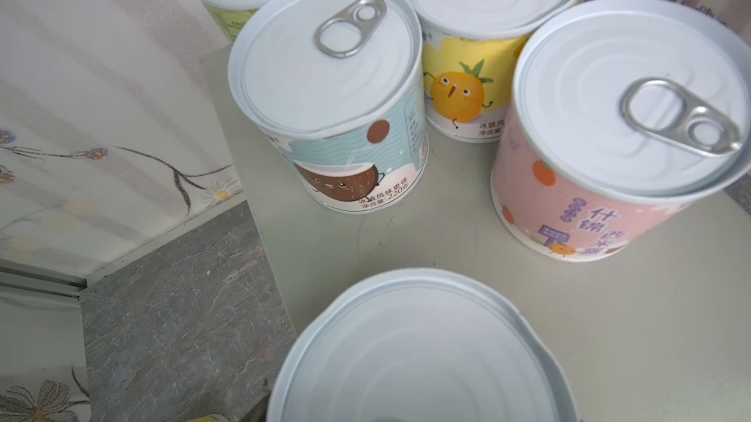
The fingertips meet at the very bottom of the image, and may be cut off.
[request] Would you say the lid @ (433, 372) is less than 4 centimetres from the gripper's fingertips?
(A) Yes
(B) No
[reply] (A) Yes
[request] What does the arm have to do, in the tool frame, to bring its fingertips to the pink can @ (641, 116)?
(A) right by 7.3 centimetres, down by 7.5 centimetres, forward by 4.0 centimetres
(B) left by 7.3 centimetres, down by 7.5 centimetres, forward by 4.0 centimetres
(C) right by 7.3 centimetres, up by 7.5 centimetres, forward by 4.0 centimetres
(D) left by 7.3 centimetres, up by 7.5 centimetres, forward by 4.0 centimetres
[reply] (C) right by 7.3 centimetres, up by 7.5 centimetres, forward by 4.0 centimetres
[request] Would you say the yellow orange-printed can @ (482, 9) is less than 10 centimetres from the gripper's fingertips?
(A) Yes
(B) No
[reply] (B) No
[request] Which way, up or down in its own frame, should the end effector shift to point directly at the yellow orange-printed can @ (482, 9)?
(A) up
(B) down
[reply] (A) up
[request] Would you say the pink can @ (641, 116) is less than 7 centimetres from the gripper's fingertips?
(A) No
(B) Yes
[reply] (A) No
